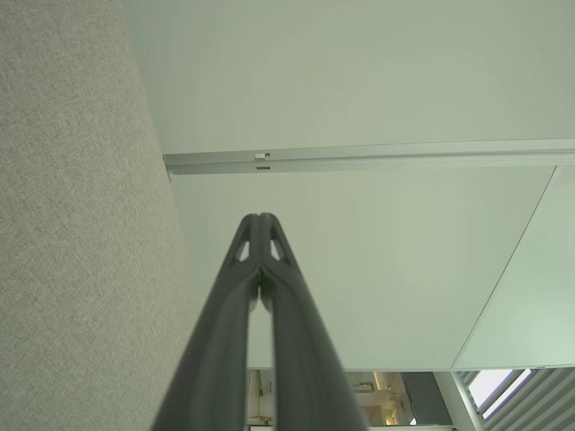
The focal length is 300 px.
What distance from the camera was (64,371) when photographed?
0.19m

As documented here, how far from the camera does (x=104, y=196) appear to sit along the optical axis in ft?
0.79

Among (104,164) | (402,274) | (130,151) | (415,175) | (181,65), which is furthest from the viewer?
(402,274)

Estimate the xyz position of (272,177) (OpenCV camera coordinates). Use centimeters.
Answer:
(-4.1, -10.2, 78.2)

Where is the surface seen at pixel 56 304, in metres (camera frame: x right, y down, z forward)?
(-0.158, 0.062, 0.184)

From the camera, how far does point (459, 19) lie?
1.931 ft

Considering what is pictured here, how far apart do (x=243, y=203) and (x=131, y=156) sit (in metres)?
0.53

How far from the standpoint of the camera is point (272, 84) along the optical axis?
63.9 cm

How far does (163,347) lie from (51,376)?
19.4 cm

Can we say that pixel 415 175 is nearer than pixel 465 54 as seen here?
No

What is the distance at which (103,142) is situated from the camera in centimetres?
24.0

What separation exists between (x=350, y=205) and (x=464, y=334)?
2.380 feet

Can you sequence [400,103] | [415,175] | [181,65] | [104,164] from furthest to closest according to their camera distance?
[415,175] → [400,103] → [181,65] → [104,164]

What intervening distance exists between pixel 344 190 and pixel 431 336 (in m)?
0.73

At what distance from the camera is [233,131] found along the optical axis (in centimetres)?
69.3

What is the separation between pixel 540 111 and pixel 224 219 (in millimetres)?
808

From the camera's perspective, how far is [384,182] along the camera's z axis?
0.81m

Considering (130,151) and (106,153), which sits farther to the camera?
(130,151)

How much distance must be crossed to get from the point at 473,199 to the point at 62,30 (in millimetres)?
949

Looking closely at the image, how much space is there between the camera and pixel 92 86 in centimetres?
22.4

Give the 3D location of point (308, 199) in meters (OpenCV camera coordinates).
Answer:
(0.057, -0.044, 0.827)

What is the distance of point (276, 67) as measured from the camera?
620mm

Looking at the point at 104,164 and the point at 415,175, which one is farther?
the point at 415,175
